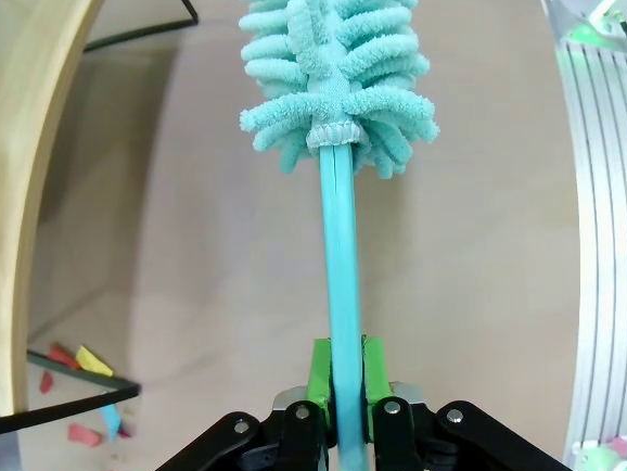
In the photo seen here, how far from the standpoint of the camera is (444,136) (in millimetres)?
331

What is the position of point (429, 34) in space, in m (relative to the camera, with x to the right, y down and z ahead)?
(0.116, -0.205, 0.353)

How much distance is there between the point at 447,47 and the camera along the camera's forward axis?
0.35 m

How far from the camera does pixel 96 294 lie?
0.35 m

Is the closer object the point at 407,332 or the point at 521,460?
the point at 521,460

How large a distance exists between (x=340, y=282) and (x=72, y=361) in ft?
1.19

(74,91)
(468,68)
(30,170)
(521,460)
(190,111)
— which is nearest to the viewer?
(521,460)

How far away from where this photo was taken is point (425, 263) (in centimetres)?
31.4

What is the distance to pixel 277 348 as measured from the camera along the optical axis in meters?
0.32

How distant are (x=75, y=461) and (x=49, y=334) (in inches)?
5.71

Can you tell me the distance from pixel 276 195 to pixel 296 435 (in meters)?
0.27

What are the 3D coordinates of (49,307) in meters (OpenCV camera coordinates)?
(-0.293, 0.077, 0.363)

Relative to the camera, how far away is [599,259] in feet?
1.37

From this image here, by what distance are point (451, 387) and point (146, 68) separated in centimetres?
45.1

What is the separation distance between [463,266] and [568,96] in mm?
370

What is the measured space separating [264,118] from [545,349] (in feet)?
0.97

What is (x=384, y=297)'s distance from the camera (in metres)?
0.31

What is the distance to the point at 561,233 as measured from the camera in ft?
0.98

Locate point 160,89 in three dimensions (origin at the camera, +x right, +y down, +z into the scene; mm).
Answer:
(-167, -160, 388)

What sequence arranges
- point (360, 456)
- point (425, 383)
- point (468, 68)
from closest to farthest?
point (360, 456) < point (425, 383) < point (468, 68)

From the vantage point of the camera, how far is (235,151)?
0.36 metres

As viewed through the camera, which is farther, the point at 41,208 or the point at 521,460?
the point at 41,208
